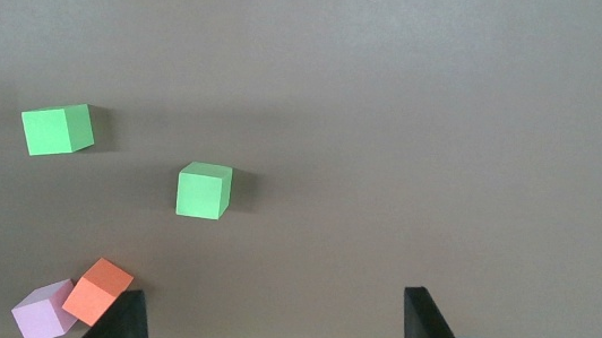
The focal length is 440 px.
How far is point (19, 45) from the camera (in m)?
0.624
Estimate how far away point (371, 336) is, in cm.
68.5
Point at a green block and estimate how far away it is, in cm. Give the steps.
Pixel: (204, 183)
Endpoints: (200, 217), (207, 164)
Size in the image = √((207 − 200)² + (217 − 164)²) = 53 px
Physical size ≈ 7.4 cm
Distance from the camera = focal length × physical size / size in the image = 440 × 7.4 / 53 = 61.4 cm
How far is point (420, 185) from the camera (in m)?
0.632
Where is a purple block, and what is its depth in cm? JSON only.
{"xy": [43, 320], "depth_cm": 63.5}
